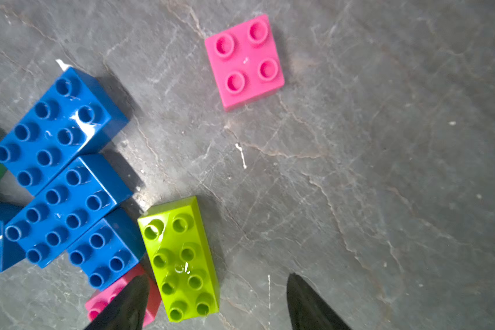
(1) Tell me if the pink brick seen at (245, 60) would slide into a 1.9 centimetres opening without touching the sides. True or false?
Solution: false
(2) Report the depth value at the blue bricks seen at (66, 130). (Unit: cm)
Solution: 9.9 centimetres
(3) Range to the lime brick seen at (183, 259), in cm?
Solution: 10.7 centimetres
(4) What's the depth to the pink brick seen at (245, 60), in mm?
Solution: 96 millimetres
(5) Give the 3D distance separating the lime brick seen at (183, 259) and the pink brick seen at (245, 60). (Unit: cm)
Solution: 10.2 centimetres
